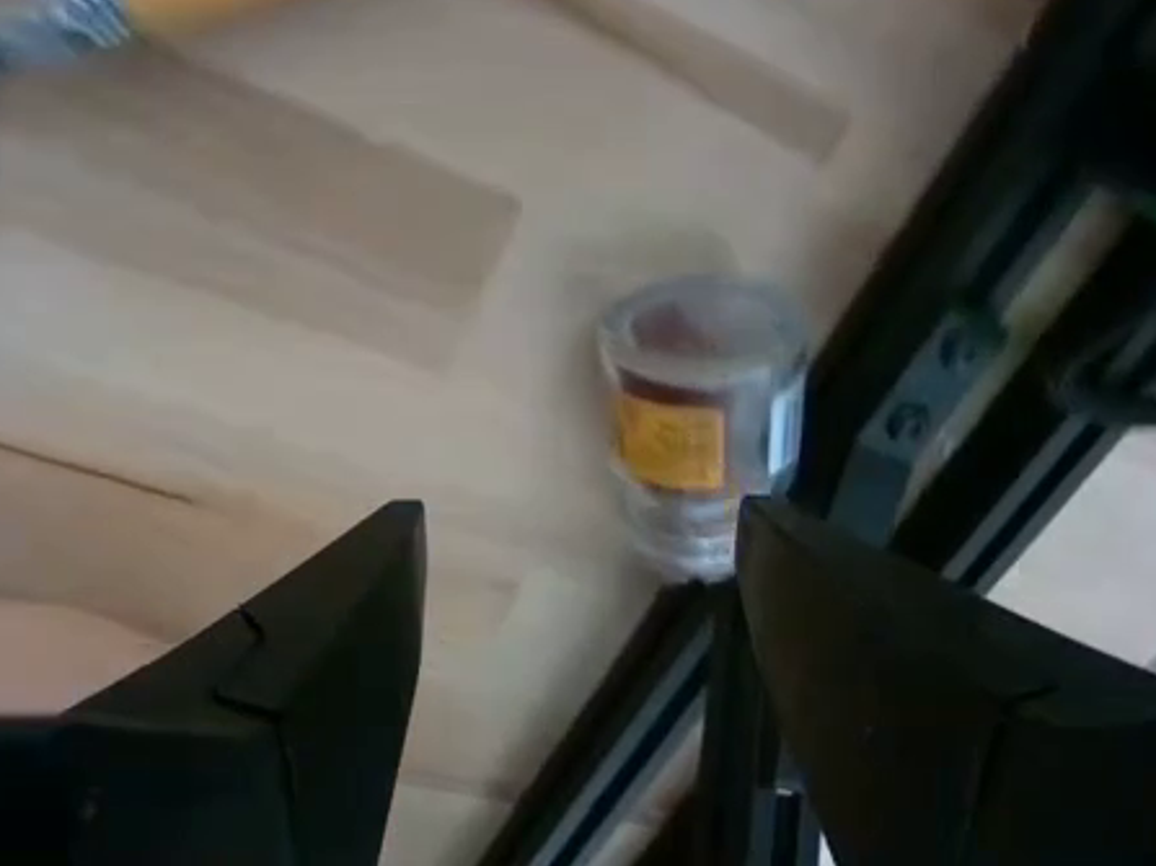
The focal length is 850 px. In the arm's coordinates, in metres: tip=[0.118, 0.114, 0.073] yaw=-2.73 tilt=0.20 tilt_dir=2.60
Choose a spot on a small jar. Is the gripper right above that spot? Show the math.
Small jar: pixel (702, 433)
Going straight down, the gripper lands at: (521, 286)
Offset right in the picture ≈ 0.032 m
Offset up in the picture ≈ -0.018 m
Picture right, in the arm's axes = (cos(yaw), sin(yaw)) = (cos(-2.73), sin(-2.73)) = (-0.916, -0.400)
Picture up, in the arm's axes = (-sin(yaw), cos(yaw)) = (0.400, -0.916)
Move = offset right × picture right + offset up × picture up = 0.032 × (-0.916, -0.400) + (-0.018) × (0.400, -0.916) = (-0.037, 0.004) m
Goal = tip + move = (0.118, 0.114) + (-0.037, 0.004) = (0.081, 0.118) m
Length of the move = √((-0.037)² + 0.004²) = 0.037 m
Lined up (within 0.02 m)? 0.037 ≥ 0.02, so no
